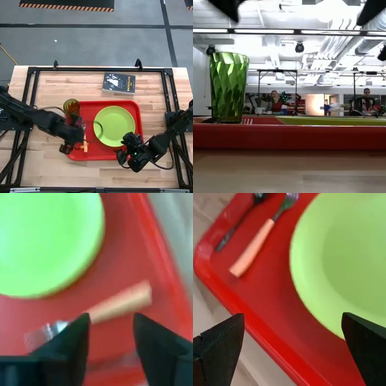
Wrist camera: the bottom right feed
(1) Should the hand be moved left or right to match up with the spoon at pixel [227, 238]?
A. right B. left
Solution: B. left
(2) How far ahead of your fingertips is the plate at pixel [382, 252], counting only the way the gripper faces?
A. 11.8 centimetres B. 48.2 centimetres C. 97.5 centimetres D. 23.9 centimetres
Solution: A. 11.8 centimetres
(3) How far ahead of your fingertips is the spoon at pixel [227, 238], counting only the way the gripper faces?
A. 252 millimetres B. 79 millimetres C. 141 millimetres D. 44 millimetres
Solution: A. 252 millimetres
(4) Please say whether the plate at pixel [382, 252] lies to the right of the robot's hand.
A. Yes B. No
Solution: A. Yes
